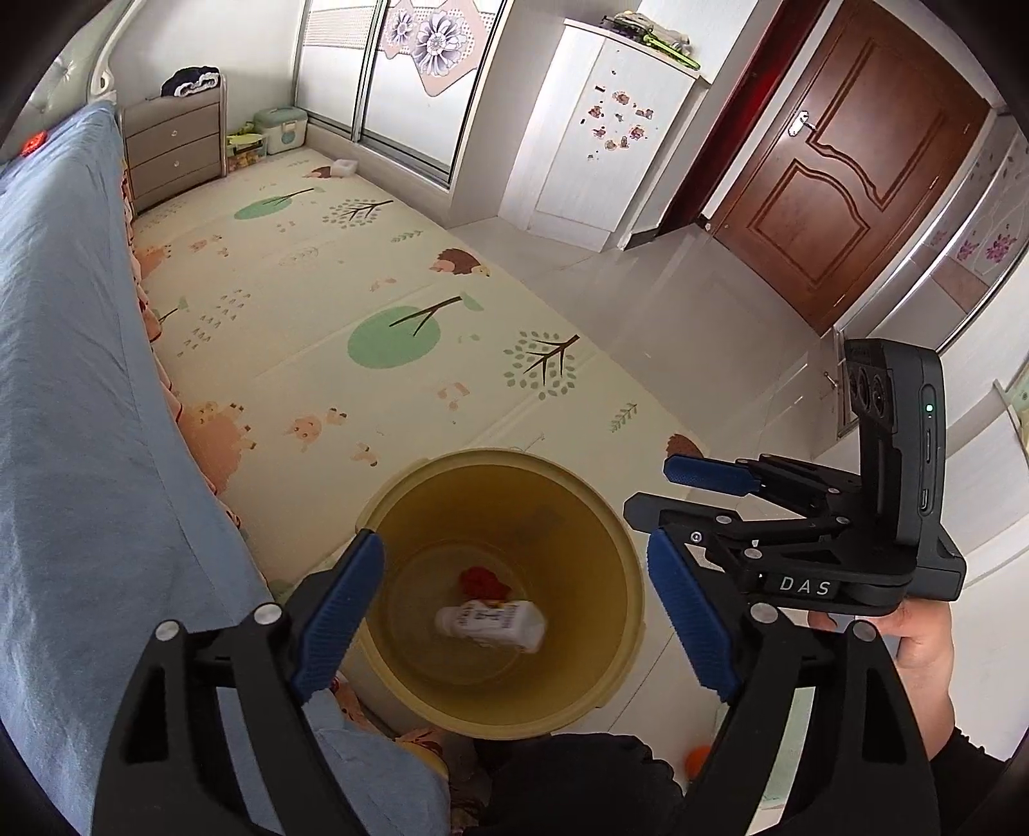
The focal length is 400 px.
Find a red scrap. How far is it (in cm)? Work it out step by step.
Position in the image: (479, 582)
Edge pixels: (458, 582), (507, 585)
Apparent size = sqrt((507 - 458)**2 + (585 - 582)**2) = 49 px
Real size ~ 7.3 cm
Depth = focal length * real size / apparent size = 400 * 7.3 / 49 = 59.6 cm
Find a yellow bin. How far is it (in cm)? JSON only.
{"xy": [634, 566], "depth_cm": 38.3}
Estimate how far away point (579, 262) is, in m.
1.20
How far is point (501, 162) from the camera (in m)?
1.01
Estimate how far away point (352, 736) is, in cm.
18.9
